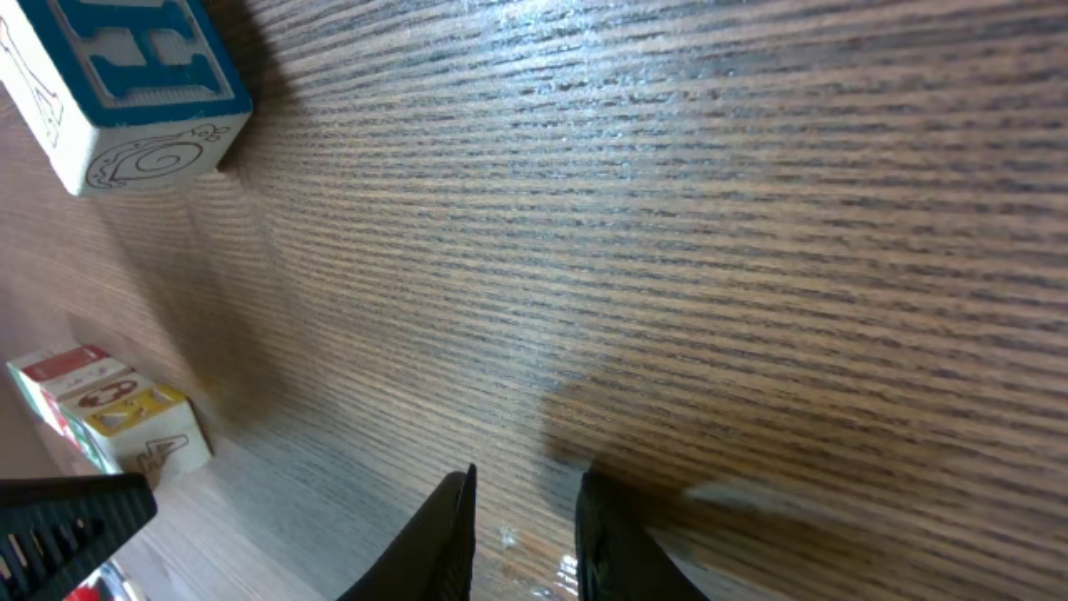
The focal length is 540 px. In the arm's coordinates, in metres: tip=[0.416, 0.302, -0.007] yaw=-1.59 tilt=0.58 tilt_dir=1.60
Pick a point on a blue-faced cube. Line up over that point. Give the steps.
Blue-faced cube: at (127, 92)
Spot straight below the gripper: (551, 471)
Error right in the picture ~ -0.076 m
Error up in the picture ~ 0.064 m
Picture right, in the arm's axes = (cos(yaw), sin(yaw)) = (cos(-1.59), sin(-1.59)) = (-0.019, -1.000)
Picture up, in the arm's axes = (-sin(yaw), cos(yaw)) = (1.000, -0.019)
Move = error right * picture right + error up * picture up = -0.076 * (-0.019, -1.000) + 0.064 * (1.000, -0.019) = (0.065, 0.075) m
Goal = tip + move = (0.416, 0.302) + (0.065, 0.075) = (0.481, 0.377) m
Length of the move = sqrt(0.065**2 + 0.075**2) = 0.099 m
Lined up before the move (within 0.02 m)? 0.099 >= 0.02, so no
